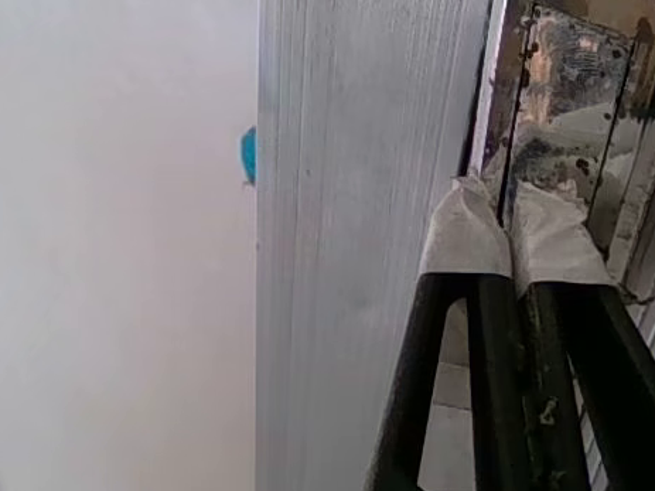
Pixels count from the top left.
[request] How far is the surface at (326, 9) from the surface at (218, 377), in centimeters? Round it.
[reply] roughly 53 cm
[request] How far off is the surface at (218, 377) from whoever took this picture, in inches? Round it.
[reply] It's 26 in away.
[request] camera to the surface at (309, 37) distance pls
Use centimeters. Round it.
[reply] 15 cm from the camera.
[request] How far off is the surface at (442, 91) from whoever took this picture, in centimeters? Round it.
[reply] It's 14 cm away.
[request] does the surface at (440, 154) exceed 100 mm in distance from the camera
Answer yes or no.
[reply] Yes
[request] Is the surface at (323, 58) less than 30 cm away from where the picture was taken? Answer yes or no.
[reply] Yes
